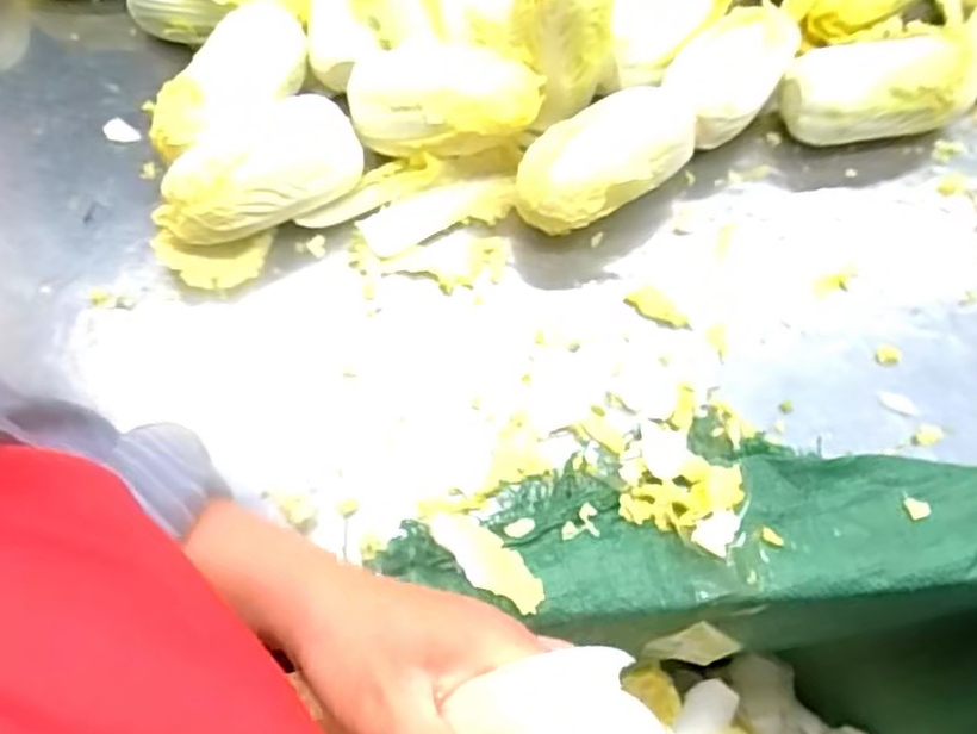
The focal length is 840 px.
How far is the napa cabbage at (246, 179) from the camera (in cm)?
56.2
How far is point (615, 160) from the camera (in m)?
0.554
